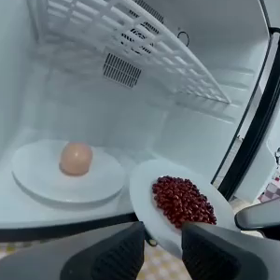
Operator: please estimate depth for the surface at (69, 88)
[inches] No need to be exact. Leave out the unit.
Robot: 10
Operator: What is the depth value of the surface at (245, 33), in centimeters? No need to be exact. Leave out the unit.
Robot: 24
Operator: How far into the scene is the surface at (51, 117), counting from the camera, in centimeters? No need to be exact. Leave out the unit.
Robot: 27
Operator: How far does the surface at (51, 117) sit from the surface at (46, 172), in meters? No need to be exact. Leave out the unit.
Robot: 0.15
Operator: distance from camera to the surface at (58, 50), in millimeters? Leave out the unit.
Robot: 229
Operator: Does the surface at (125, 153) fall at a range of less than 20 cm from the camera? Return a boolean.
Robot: False
